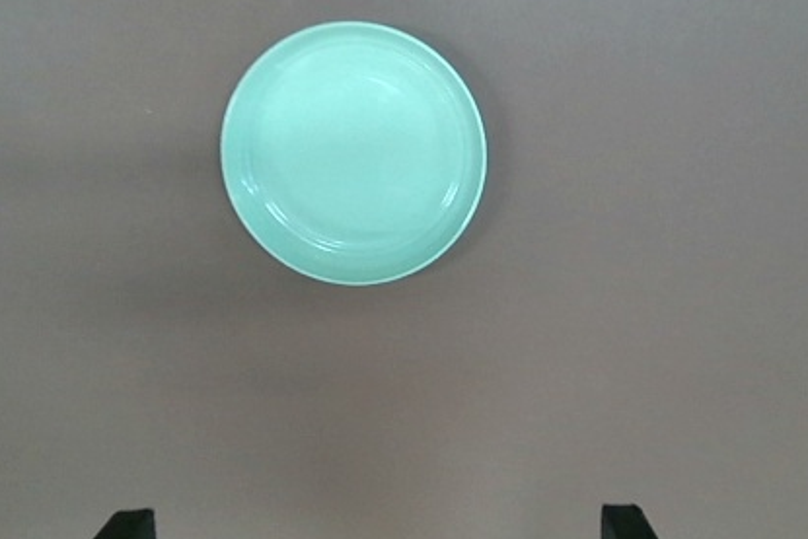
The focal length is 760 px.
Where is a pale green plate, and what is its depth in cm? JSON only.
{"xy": [355, 152], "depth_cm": 58.3}
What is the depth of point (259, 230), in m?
0.579
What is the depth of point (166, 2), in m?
0.559
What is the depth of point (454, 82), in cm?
54.7
